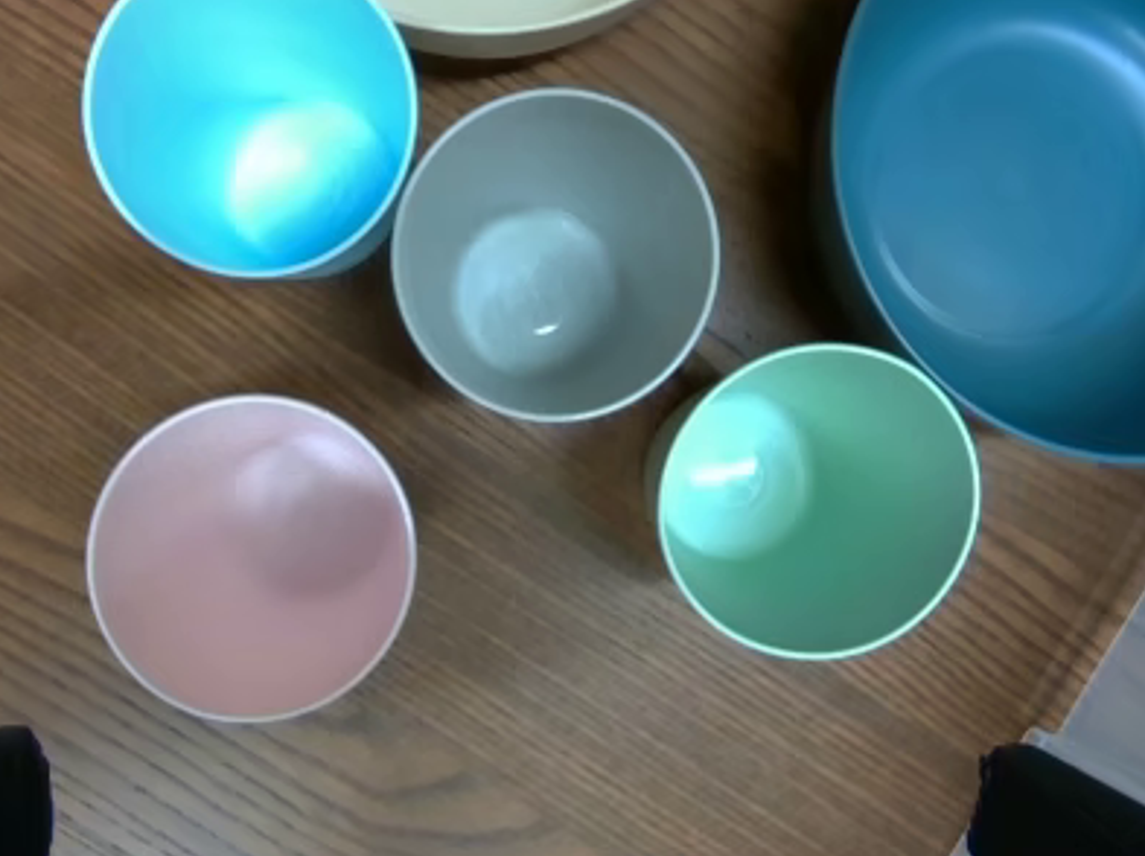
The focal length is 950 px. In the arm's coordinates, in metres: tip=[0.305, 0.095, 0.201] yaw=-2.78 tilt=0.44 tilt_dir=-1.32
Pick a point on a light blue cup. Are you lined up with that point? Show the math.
Light blue cup: pixel (246, 88)
Where the gripper would land: (483, 533)
Gap right in the image: about -0.072 m
Gap up in the image: about 0.133 m
Image right, in the arm's axes = (cos(yaw), sin(yaw)) = (cos(-2.78), sin(-2.78)) = (-0.935, -0.354)
Image up, in the arm's axes = (-sin(yaw), cos(yaw)) = (0.354, -0.935)
Move = gap right * image right + gap up * image up = -0.072 * (-0.935, -0.354) + 0.133 * (0.354, -0.935) = (0.114, -0.099) m
Goal = tip + move = (0.305, 0.095) + (0.114, -0.099) = (0.419, -0.004) m
Distance to move = sqrt(0.114^2 + (-0.099)^2) = 0.151 m
Lined up (within 0.02 m)? 0.151 >= 0.02, so no
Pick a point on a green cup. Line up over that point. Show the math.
Green cup: pixel (817, 478)
Where the gripper would land: (483, 533)
Gap right in the image: about 0.107 m
Gap up in the image: about 0.019 m
Image right, in the arm's axes = (cos(yaw), sin(yaw)) = (cos(-2.78), sin(-2.78)) = (-0.935, -0.354)
Image up, in the arm's axes = (-sin(yaw), cos(yaw)) = (0.354, -0.935)
Move = gap right * image right + gap up * image up = 0.107 * (-0.935, -0.354) + 0.019 * (0.354, -0.935) = (-0.093, -0.056) m
Goal = tip + move = (0.305, 0.095) + (-0.093, -0.056) = (0.212, 0.039) m
Distance to move = sqrt((-0.093)^2 + (-0.056)^2) = 0.109 m
Lined up before the move (within 0.02 m)? 0.109 >= 0.02, so no
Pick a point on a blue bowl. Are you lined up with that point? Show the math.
Blue bowl: pixel (1140, 100)
Where the gripper would land: (483, 533)
Gap right in the image: about 0.213 m
Gap up in the image: about 0.144 m
Image right, in the arm's axes = (cos(yaw), sin(yaw)) = (cos(-2.78), sin(-2.78)) = (-0.935, -0.354)
Image up, in the arm's axes = (-sin(yaw), cos(yaw)) = (0.354, -0.935)
Move = gap right * image right + gap up * image up = 0.213 * (-0.935, -0.354) + 0.144 * (0.354, -0.935) = (-0.148, -0.210) m
Goal = tip + move = (0.305, 0.095) + (-0.148, -0.210) = (0.157, -0.115) m
Distance to move = sqrt((-0.148)^2 + (-0.210)^2) = 0.257 m
Lined up (within 0.02 m)? 0.257 >= 0.02, so no
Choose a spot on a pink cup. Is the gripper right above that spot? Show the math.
Pink cup: pixel (254, 551)
Where the gripper would land: (483, 533)
Gap right in the image: about -0.070 m
Gap up in the image: about -0.005 m
Image right, in the arm's axes = (cos(yaw), sin(yaw)) = (cos(-2.78), sin(-2.78)) = (-0.935, -0.354)
Image up, in the arm's axes = (-sin(yaw), cos(yaw)) = (0.354, -0.935)
Move = gap right * image right + gap up * image up = -0.070 * (-0.935, -0.354) + (-0.005) * (0.354, -0.935) = (0.064, 0.029) m
Goal = tip + move = (0.305, 0.095) + (0.064, 0.029) = (0.369, 0.124) m
Distance to move = sqrt(0.064^2 + 0.029^2) = 0.070 m
Lined up (within 0.02 m)? 0.070 >= 0.02, so no
